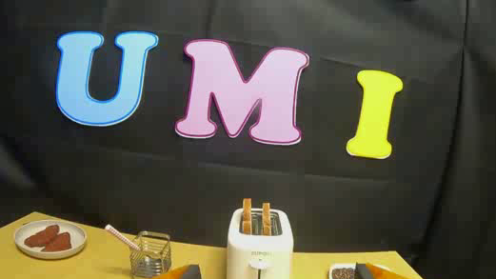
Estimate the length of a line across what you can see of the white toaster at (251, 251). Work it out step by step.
Real size ≈ 11.5 cm
Opposite edges: (226, 250), (292, 254)
Size in pixels = √((292 - 226)² + (254 - 250)²) = 66 px
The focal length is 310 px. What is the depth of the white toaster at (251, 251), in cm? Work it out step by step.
Depth = focal length × real size / size in pixels = 310 × 11.5 / 66 = 54.0 cm
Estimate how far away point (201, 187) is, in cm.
81.3
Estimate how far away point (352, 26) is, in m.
0.872
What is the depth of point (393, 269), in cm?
69.4
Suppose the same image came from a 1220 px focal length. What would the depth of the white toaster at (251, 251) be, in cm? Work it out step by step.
Depth = focal length × real size / size in pixels = 1220 × 11.5 / 66 = 212.6 cm
